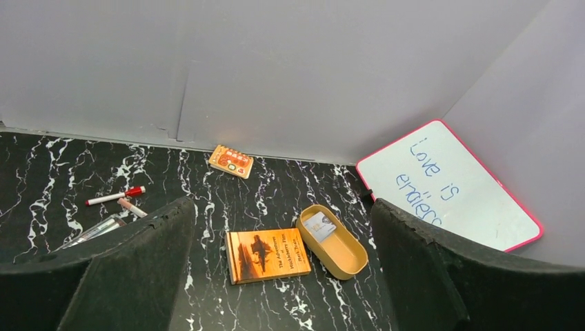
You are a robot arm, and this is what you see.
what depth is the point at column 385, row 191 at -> Around 34.8 in.
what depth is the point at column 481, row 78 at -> Around 33.7 in.
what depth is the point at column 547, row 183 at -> Around 26.8 in.
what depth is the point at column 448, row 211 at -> Around 30.7 in.
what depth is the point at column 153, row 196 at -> Around 25.9 in.
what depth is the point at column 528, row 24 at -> Around 29.6 in.
